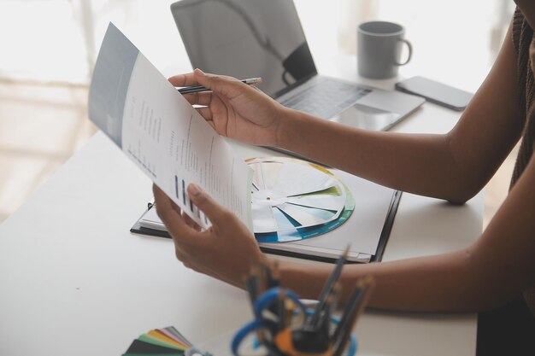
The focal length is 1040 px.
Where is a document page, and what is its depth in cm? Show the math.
Location: (163, 131)
Edge pixels: (98, 54), (250, 228)
Size in pixels = √((250 − 98)² + (228 − 54)²) = 231 px
Physical size ≈ 24.8 cm
Depth = focal length × physical size ÷ size in pixels = 1040 × 24.8 ÷ 231 = 111.7 cm
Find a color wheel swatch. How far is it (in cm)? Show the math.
Location: (296, 200)
Edge pixels: (251, 193), (354, 208)
Size in pixels = √((354 − 251)² + (208 − 193)²) = 104 px
Physical size ≈ 12.6 cm
Depth = focal length × physical size ÷ size in pixels = 1040 × 12.6 ÷ 104 = 126.0 cm
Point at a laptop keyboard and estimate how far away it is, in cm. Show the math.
Location: (326, 97)
Edge pixels: (281, 103), (371, 90)
Size in pixels = √((371 − 281)² + (103 − 90)²) = 91 px
Physical size ≈ 13.6 cm
Depth = focal length × physical size ÷ size in pixels = 1040 × 13.6 ÷ 91 = 155.4 cm
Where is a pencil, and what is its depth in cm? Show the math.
Location: (205, 89)
Edge pixels: (179, 91), (261, 79)
Size in pixels = √((261 − 179)² + (91 − 79)²) = 83 px
Physical size ≈ 10.0 cm
Depth = focal length × physical size ÷ size in pixels = 1040 × 10.0 ÷ 83 = 125.3 cm
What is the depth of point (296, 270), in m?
1.116
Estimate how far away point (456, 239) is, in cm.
122.2
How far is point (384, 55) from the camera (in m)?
1.612
